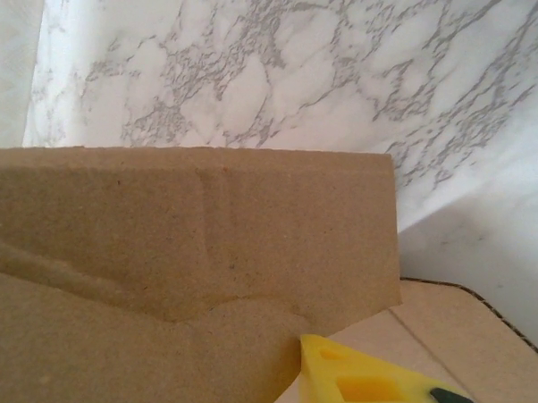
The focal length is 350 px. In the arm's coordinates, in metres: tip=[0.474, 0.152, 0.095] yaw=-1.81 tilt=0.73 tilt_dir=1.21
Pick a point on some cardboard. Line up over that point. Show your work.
Cardboard: at (172, 272)
Going straight down, the gripper lands at: (295, 321)
Error right in the image ≈ -0.010 m
Error up in the image ≈ 0.027 m
Image right, in the arm's axes = (cos(yaw), sin(yaw)) = (cos(-1.81), sin(-1.81)) = (-0.237, -0.972)
Image up, in the arm's axes = (-sin(yaw), cos(yaw)) = (0.972, -0.237)
Move = error right × image right + error up × image up = -0.010 × (-0.237, -0.972) + 0.027 × (0.972, -0.237) = (0.029, 0.003) m
Goal = tip + move = (0.474, 0.152) + (0.029, 0.003) = (0.503, 0.155) m
Distance to move = √(0.029² + 0.003²) = 0.029 m
Lined up before the move (within 0.02 m)? 0.029 ≥ 0.02, so no
